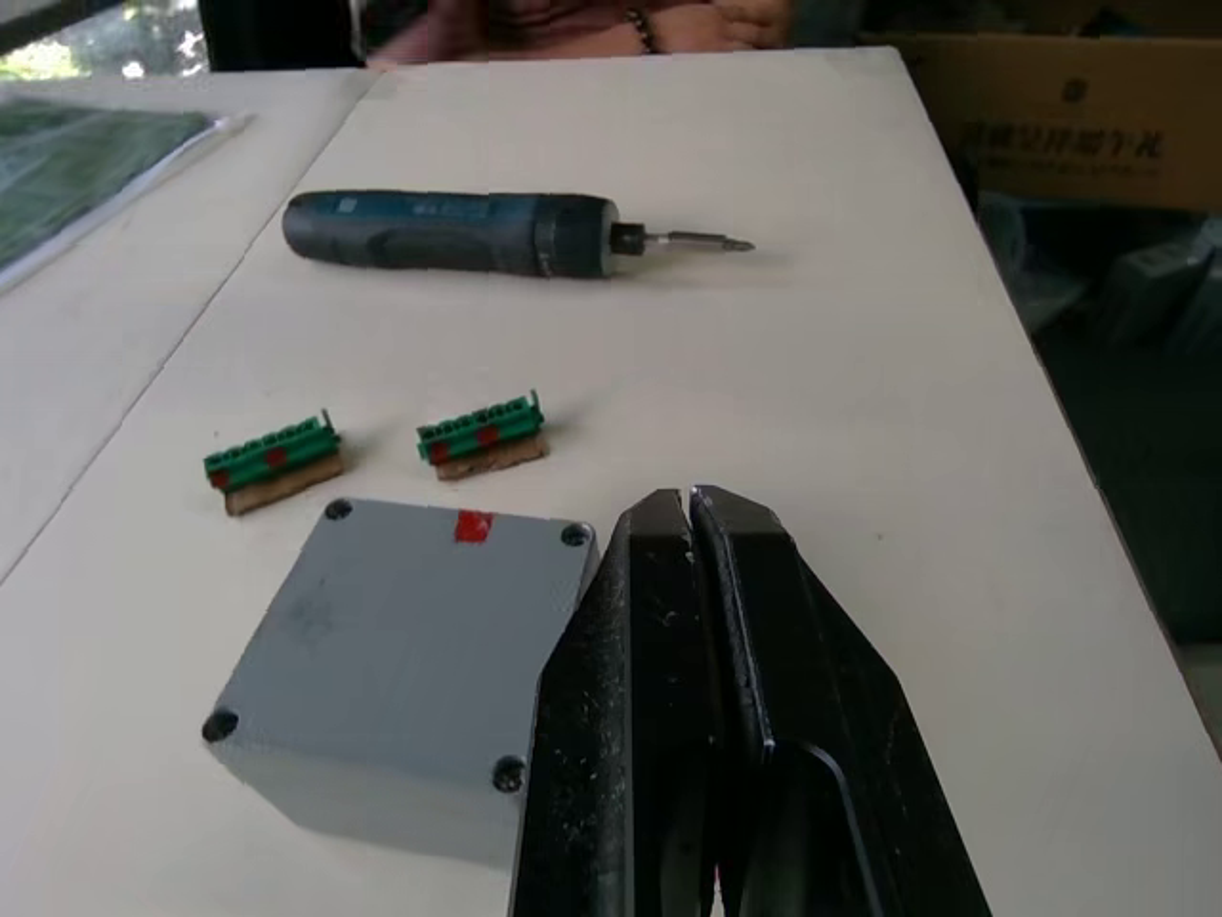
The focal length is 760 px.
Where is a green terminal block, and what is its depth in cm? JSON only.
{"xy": [455, 438], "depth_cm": 28.2}
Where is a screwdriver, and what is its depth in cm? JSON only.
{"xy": [510, 234], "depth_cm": 35.1}
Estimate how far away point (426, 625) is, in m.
0.180
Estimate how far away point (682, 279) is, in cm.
36.5
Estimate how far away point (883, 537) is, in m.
0.258
